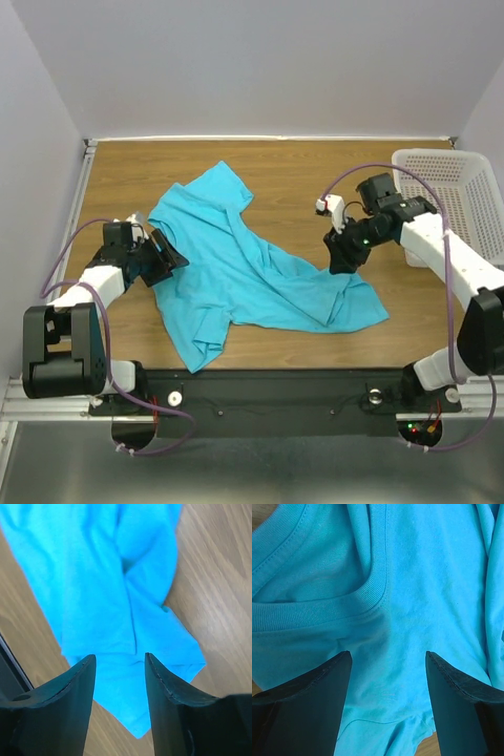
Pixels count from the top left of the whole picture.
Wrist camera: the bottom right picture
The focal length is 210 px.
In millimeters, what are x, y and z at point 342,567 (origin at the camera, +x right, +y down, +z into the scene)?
(-24, -42, 143)

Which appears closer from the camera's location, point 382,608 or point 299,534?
point 299,534

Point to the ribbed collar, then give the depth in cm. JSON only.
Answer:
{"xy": [331, 604], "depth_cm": 14.9}

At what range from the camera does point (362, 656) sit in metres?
0.169

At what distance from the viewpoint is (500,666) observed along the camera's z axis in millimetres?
302

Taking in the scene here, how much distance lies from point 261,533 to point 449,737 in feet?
0.429

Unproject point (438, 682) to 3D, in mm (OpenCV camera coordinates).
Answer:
(31, 27, 102)

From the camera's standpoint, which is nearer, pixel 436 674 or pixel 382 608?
pixel 436 674

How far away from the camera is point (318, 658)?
153 millimetres

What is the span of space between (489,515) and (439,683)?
7.63 inches

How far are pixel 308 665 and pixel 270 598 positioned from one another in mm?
52

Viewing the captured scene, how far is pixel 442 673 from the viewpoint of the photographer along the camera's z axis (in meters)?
0.096

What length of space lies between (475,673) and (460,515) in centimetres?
21.5

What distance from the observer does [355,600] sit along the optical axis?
0.476 feet

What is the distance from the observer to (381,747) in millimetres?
229

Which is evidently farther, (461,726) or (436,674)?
(436,674)

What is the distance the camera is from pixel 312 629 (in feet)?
0.475

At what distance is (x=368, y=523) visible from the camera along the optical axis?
13.5 centimetres
